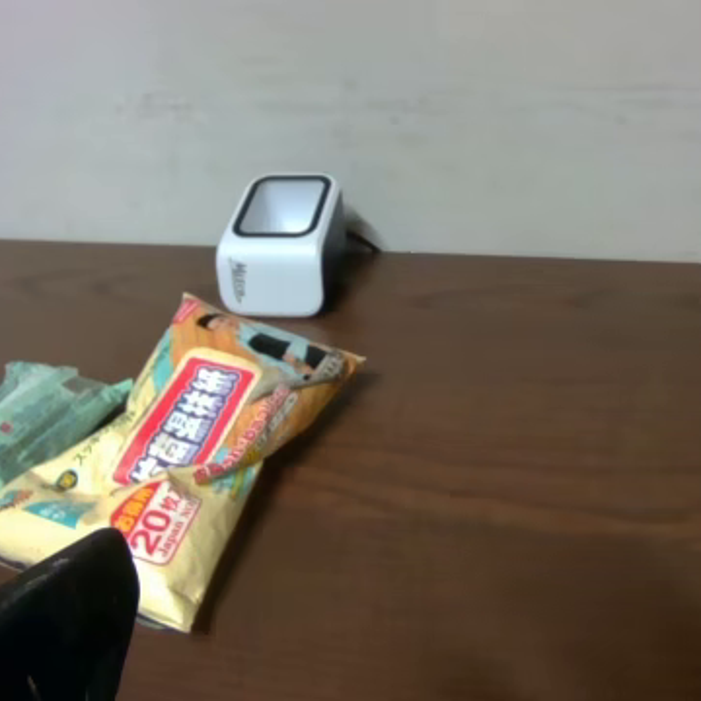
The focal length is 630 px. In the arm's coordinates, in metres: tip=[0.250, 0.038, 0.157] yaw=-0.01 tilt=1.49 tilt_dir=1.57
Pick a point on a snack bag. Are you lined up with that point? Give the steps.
Snack bag: pixel (236, 386)
Going straight down, the gripper lands: below the picture
Error right in the picture ≈ -0.119 m
Error up in the picture ≈ 0.222 m
Picture right, in the arm's axes = (cos(yaw), sin(yaw)) = (cos(-0.01), sin(-0.01)) = (1.000, -0.010)
Picture up, in the arm's axes = (-sin(yaw), cos(yaw)) = (0.010, 1.000)
Move = error right × picture right + error up × picture up = -0.119 × (1.000, -0.010) + 0.222 × (0.010, 1.000) = (-0.117, 0.223) m
Target = tip + move = (0.250, 0.038) + (-0.117, 0.223) = (0.133, 0.261) m
Length of the move = √((-0.117)² + 0.223²) = 0.252 m
Lined up (within 0.02 m)? 0.252 ≥ 0.02, so no
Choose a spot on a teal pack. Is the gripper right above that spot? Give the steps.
Teal pack: pixel (49, 405)
Going straight down, the gripper lands: below the picture
Error right in the picture ≈ -0.240 m
Error up in the picture ≈ 0.240 m
Picture right, in the arm's axes = (cos(yaw), sin(yaw)) = (cos(-0.01), sin(-0.01)) = (1.000, -0.010)
Picture up, in the arm's axes = (-sin(yaw), cos(yaw)) = (0.010, 1.000)
Move = error right × picture right + error up × picture up = -0.240 × (1.000, -0.010) + 0.240 × (0.010, 1.000) = (-0.238, 0.242) m
Target = tip + move = (0.250, 0.038) + (-0.238, 0.242) = (0.012, 0.280) m
Length of the move = √((-0.238)² + 0.242²) = 0.339 m
Lined up (within 0.02 m)? 0.339 ≥ 0.02, so no
